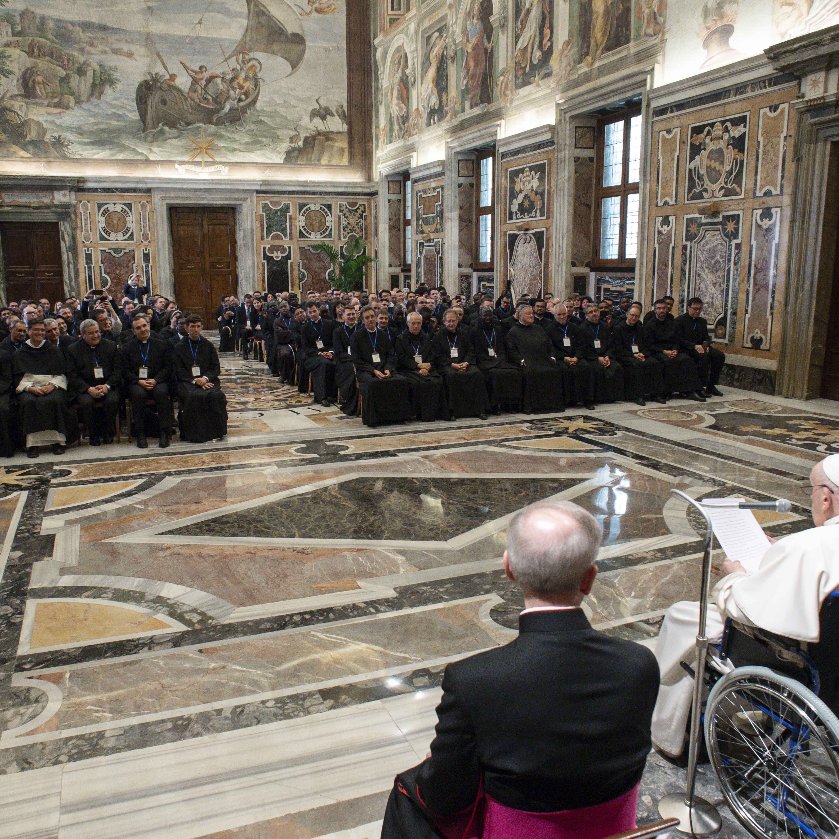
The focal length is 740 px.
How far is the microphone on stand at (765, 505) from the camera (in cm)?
213.3
